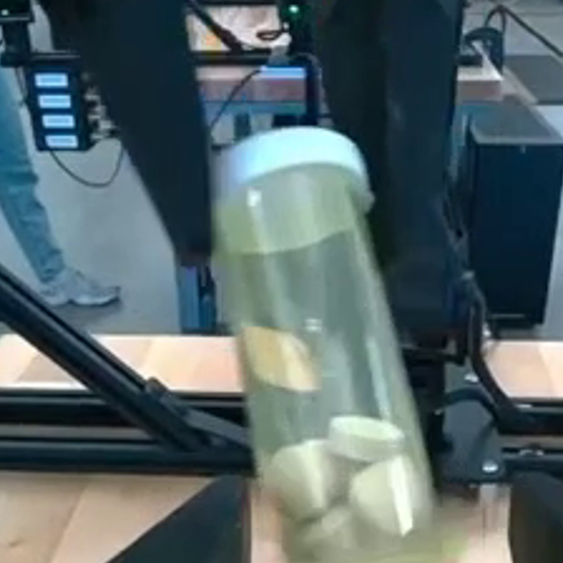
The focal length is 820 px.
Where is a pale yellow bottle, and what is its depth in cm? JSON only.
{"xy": [335, 428], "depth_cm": 11.0}
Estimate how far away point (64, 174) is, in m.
3.291
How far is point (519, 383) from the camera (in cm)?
62.1
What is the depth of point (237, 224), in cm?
11.8
